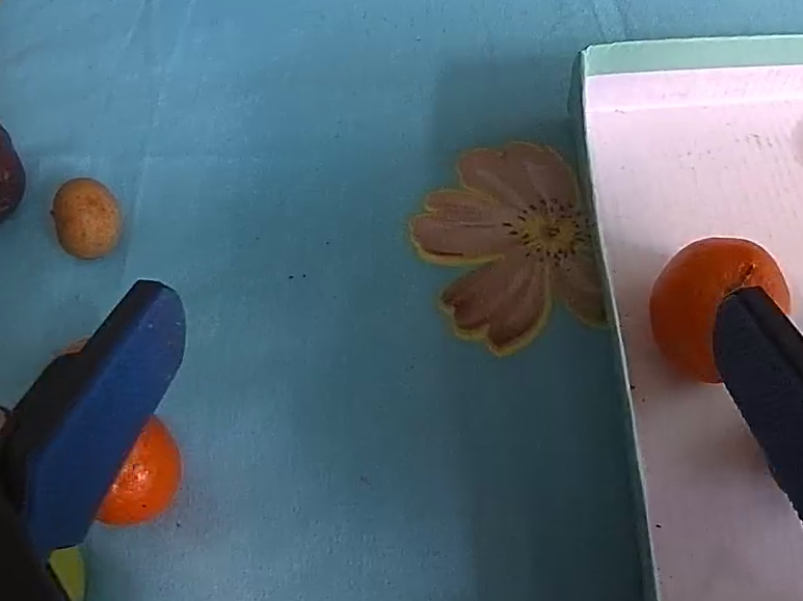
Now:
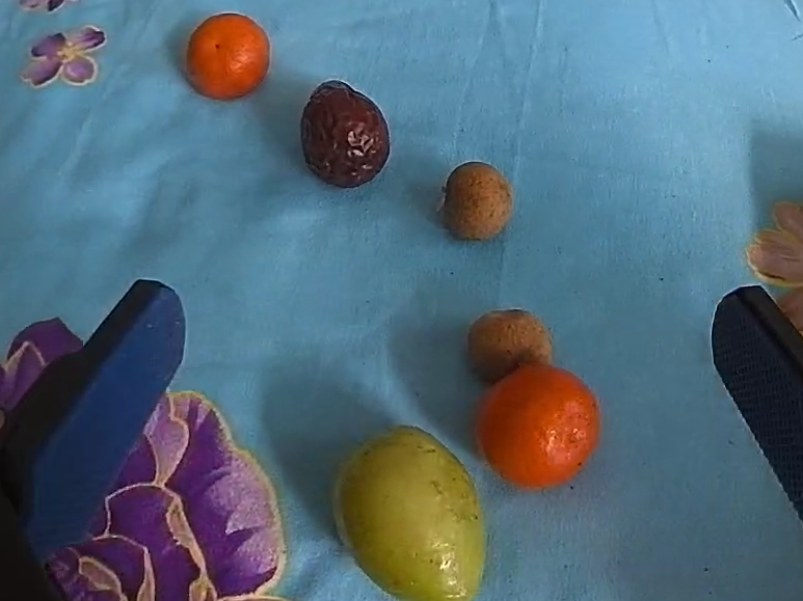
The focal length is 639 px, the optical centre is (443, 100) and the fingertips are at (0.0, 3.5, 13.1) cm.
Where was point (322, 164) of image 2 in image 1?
out of view
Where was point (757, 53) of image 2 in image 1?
out of view
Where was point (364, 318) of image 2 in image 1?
[4, 354]
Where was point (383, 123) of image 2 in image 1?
[11, 153]
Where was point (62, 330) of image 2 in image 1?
out of view
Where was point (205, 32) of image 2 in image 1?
out of view
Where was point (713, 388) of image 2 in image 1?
[343, 408]
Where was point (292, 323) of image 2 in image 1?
out of view
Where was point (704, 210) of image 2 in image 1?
[356, 180]
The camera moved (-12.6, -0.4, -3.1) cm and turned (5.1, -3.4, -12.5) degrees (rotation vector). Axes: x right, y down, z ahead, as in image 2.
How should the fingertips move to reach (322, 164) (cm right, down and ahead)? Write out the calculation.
In image 1: out of view, so can't triangulate
Depth by eye ~ 21.9 cm
Right of the camera = (x - centre x) * depth / focal length = (322 - 443) * 21.9 / 639 = -4.1 cm
Down from the camera = (y - centre y) * depth / focal length = (164 - 100) * 21.9 / 639 = 2.2 cm
From the fingertips = (right, down, depth) - fingertips = (-4.1, 2.2, 21.9) - (0.0, 3.5, 13.1) = (-4.1, -1.3, 8.8) cm
If I closed now, would that point be between the fingertips? no
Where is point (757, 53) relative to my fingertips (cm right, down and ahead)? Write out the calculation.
In image 1: out of view, so can't triangulate
Depth by eye ~ 30.0 cm
Right of the camera ~ 16.2 cm
Down from the camera ~ -2.4 cm
From the fingertips = (right, down, depth) - fingertips = (16.2, -2.4, 30.0) - (0.0, 3.5, 13.1) = (16.2, -5.9, 16.9) cm
If I closed now, would that point be between the fingertips? no
